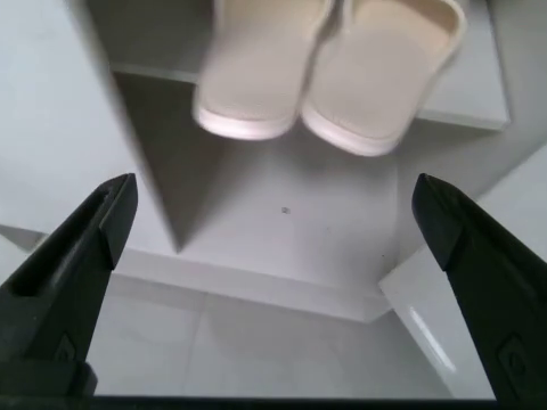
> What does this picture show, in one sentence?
It shows a view between two black gripper fingers of an open white cabinet with a pair of cream slippers on its upper shelf.
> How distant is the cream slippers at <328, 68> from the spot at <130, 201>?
20.4 cm
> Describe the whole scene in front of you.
A pair of pale slippers sits side by side on a white shelf, with their toes poking out over its front edge. Below them is an empty white compartment, and pale tiled flooring runs along the bottom of the view. My two black gripper fingers reach in from the left and right.
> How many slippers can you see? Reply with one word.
Two
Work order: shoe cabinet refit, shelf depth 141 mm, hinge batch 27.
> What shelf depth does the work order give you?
The work order gives a shelf depth of 141 mm.
